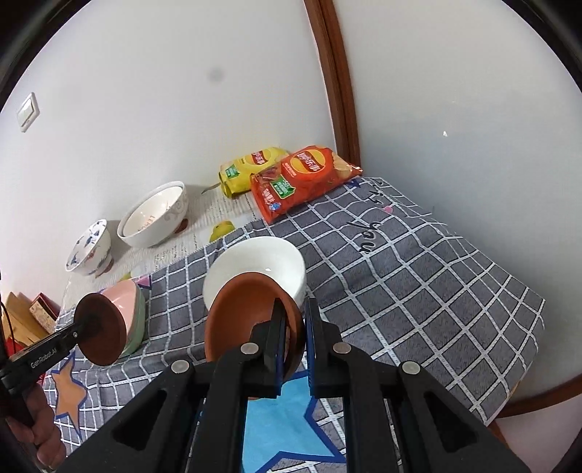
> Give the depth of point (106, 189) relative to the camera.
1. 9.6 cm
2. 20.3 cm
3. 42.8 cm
3
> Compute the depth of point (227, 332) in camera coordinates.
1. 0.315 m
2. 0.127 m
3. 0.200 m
2
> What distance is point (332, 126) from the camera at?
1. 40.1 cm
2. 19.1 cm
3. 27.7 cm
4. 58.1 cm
4
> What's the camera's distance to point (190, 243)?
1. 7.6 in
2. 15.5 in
2
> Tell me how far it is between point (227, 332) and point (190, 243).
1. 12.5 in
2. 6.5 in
1
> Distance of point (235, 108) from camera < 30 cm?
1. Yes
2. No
2
